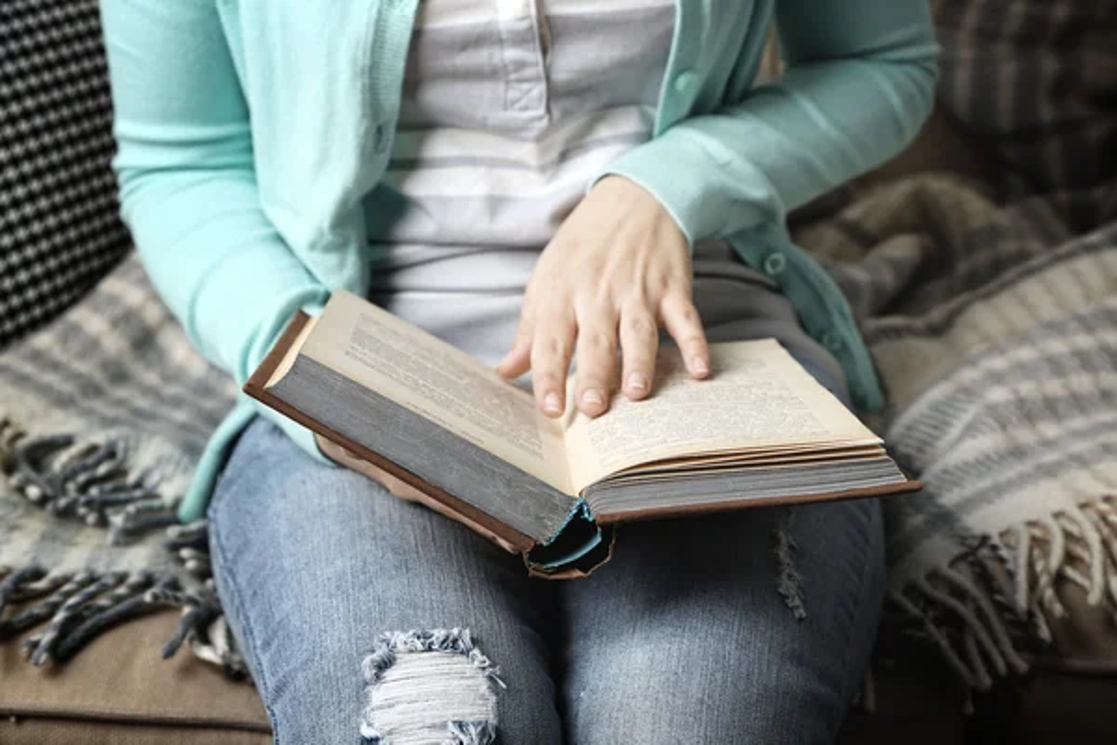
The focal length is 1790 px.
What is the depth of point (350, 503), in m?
0.787
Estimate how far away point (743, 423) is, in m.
0.702
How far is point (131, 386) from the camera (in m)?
1.028
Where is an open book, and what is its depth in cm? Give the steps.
Position in the image: (574, 449)
Edge pixels: (244, 388), (915, 483)
Apparent size = sqrt((915 - 244)^2 + (483 - 388)^2) = 678 px
Physical size: about 26.0 cm
Distance = focal length * physical size / apparent size = 1790 * 26.0 / 678 = 68.6 cm
